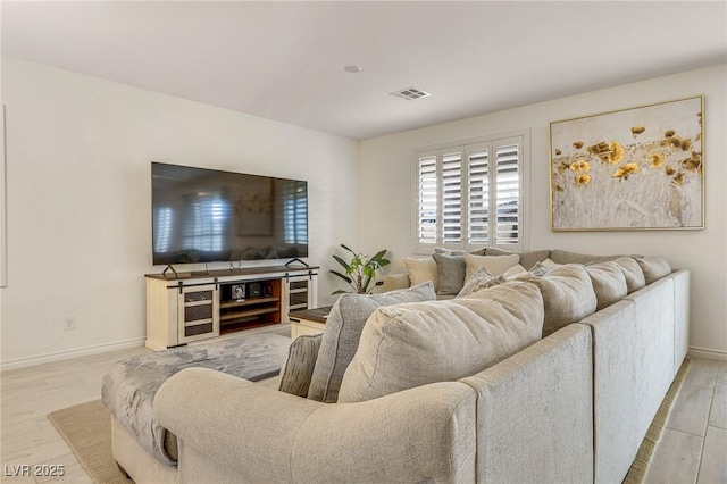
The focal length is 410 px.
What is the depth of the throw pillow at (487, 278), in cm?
156.5
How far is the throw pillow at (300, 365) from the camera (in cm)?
119.2
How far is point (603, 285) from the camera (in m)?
1.797
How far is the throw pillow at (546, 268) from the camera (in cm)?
185.6
